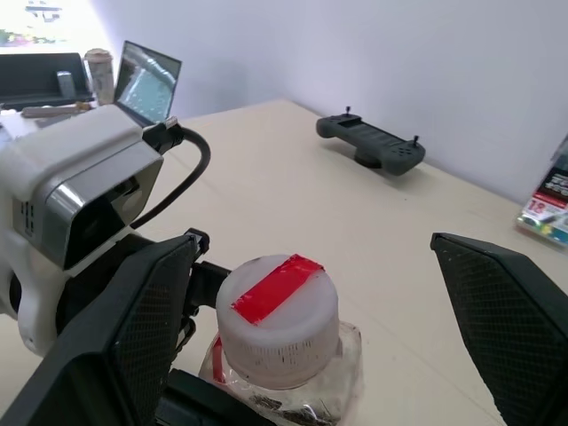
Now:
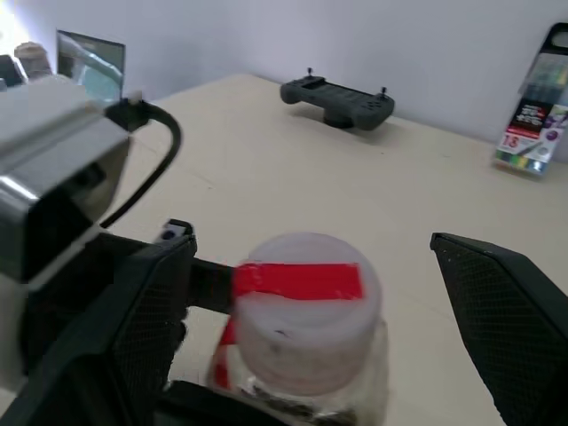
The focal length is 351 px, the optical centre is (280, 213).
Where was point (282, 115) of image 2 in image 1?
[315, 147]
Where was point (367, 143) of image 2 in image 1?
[394, 187]
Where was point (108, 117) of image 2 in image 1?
moved
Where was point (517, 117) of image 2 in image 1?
[546, 184]
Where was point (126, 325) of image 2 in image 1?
on the gripper
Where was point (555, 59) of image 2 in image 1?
out of view
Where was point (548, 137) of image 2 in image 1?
out of view
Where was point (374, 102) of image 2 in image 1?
[405, 149]
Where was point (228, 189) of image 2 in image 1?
[251, 213]
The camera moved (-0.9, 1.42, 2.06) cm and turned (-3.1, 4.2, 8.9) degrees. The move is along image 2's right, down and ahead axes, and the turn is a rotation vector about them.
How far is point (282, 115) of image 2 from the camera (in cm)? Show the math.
In image 1: (315, 147)
Lens distortion: small
Corrected for the turn = (315, 147) rotated by (3.1, -4.2, -8.9) degrees = (277, 125)
Disparity in y = 125 - 115 = 10 px
Pixels from centre = 125 - 213 = -88 px
Depth = (focal length * move down - pixels from centre * move ahead) / disparity = (351 * 1.42 - (-88) * 2.06) / 10 = (498.42 - (-181.28)) / 10 = 679.7 / 10 = 68.0 cm
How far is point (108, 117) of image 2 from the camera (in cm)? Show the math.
In image 1: it moved, so can't triangulate
Depth by eye ~ 11.3 cm
